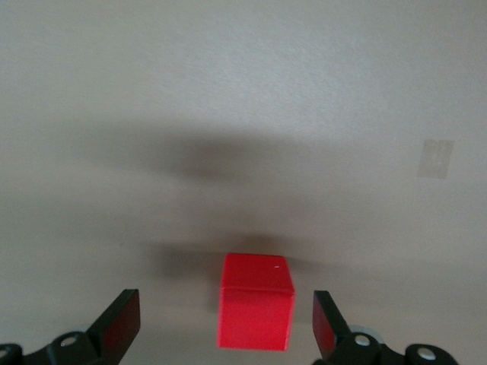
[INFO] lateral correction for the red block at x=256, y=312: Right
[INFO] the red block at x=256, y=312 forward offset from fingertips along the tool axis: 3.0cm
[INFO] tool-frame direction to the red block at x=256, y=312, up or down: Down
